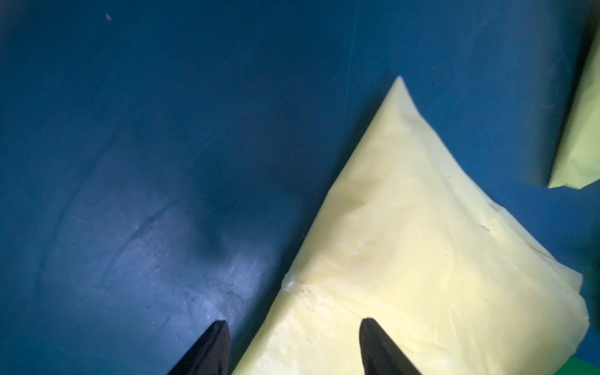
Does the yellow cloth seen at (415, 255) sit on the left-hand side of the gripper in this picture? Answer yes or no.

no

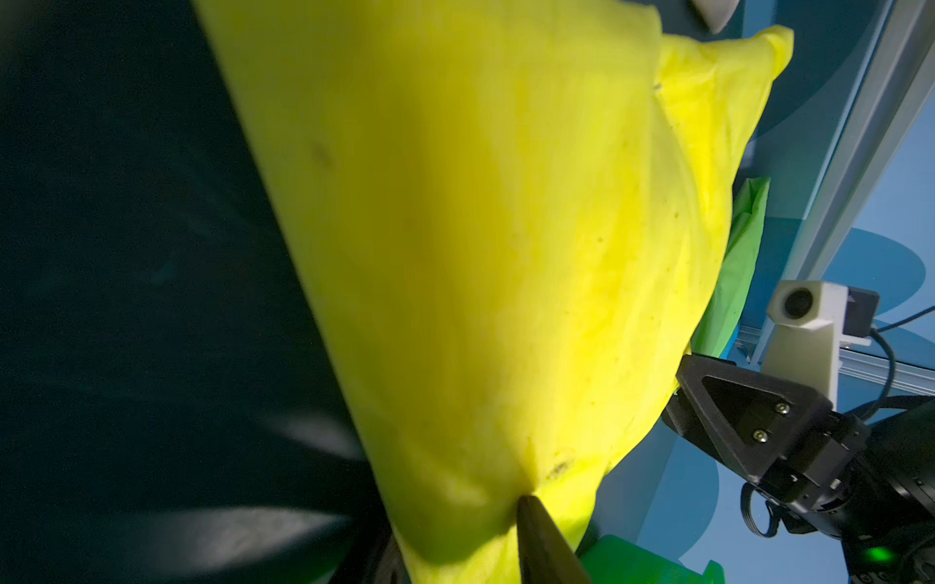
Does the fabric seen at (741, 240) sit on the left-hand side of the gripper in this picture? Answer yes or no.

no

